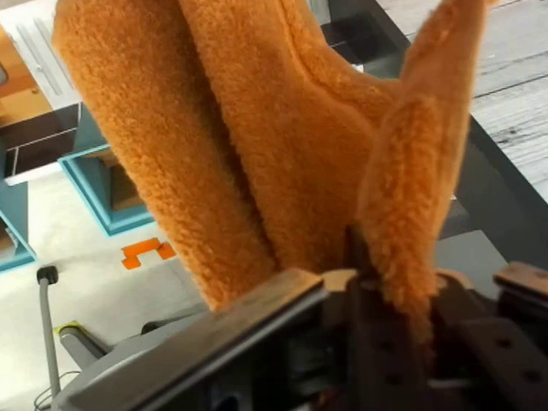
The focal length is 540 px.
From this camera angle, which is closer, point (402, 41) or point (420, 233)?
point (420, 233)

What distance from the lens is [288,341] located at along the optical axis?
0.108 m

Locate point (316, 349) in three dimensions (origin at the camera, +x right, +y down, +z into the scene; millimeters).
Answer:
(9, 30, 113)

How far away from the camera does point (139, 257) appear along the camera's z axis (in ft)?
5.282

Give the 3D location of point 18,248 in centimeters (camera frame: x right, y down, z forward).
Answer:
(-24.6, 4.1, 52.9)

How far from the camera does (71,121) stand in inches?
22.87

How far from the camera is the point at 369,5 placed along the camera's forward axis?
1.531ft

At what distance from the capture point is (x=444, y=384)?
9.2 cm

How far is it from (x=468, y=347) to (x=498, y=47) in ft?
1.363

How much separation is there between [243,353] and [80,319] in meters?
1.773

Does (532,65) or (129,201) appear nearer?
(532,65)

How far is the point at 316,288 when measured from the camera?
119 mm

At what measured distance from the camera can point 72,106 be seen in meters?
0.599

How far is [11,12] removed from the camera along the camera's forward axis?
0.536m

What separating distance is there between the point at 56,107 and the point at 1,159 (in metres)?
0.086

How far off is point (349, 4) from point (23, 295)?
1471 millimetres

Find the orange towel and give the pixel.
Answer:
(299, 156)

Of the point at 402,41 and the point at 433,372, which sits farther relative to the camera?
the point at 402,41
